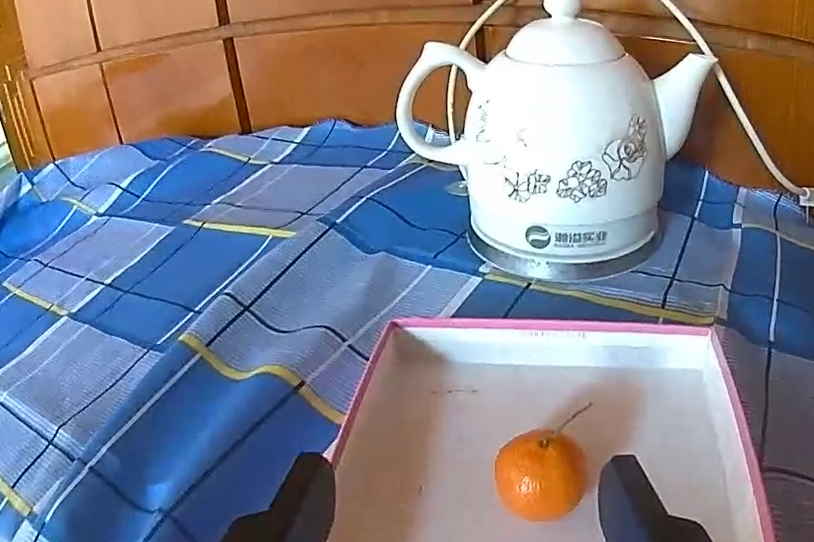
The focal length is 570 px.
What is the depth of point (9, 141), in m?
1.91
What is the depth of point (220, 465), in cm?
25.8
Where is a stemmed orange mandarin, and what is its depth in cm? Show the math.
Pixel: (541, 478)
Edges: (494, 461), (588, 463)
Apparent size = sqrt((588 - 494)**2 + (463 - 461)**2) = 94 px
Physical size ~ 4.1 cm
Distance from the camera = focal length * physical size / apparent size = 570 * 4.1 / 94 = 24.9 cm
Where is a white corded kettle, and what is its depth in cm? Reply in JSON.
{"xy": [567, 160], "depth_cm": 35.2}
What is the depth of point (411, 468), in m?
0.28
